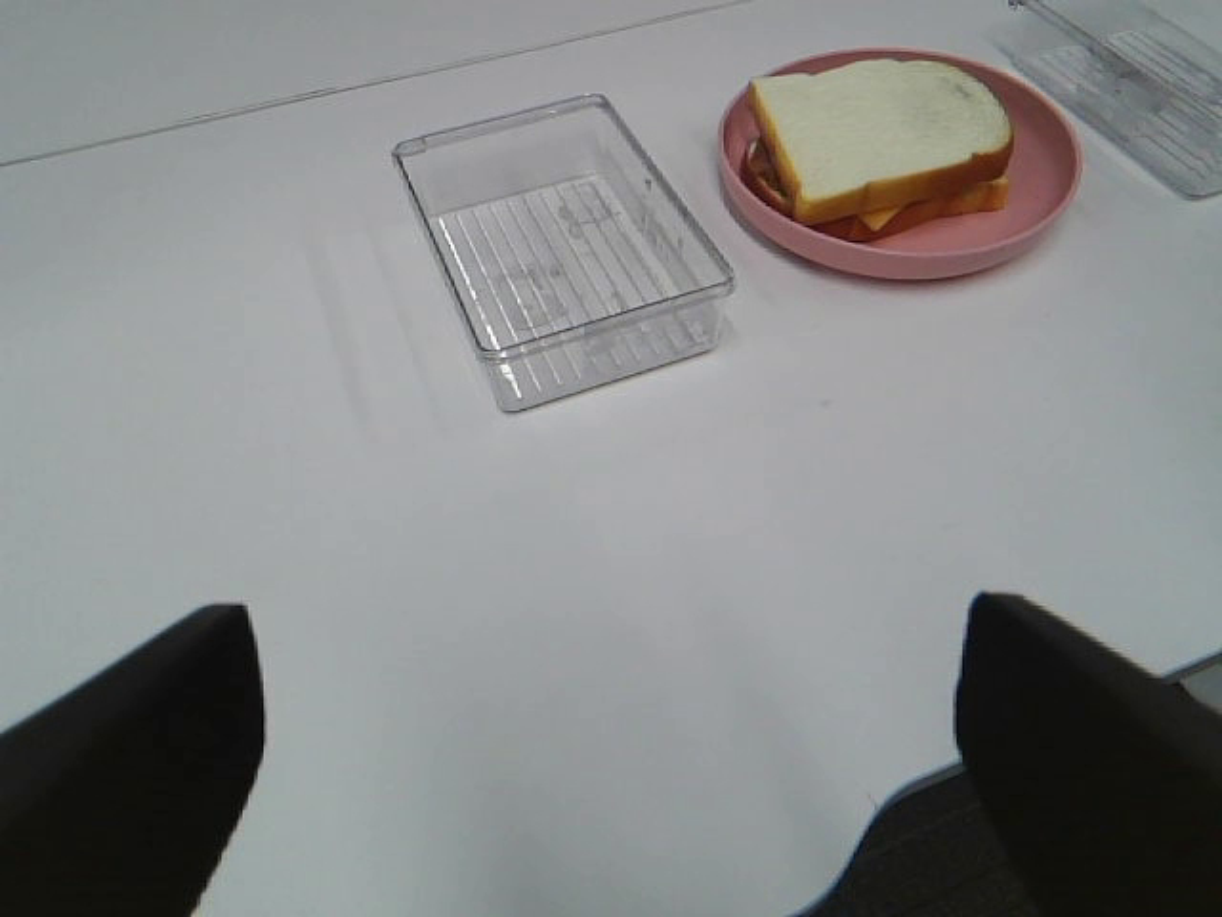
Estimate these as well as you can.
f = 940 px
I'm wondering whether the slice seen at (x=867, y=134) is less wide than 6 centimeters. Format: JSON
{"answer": false}

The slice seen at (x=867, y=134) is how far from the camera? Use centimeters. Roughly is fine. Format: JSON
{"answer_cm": 54}

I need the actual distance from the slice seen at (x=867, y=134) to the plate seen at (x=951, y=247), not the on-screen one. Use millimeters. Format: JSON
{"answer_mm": 80}

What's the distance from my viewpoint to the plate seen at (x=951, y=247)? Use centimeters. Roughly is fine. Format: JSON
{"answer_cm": 54}

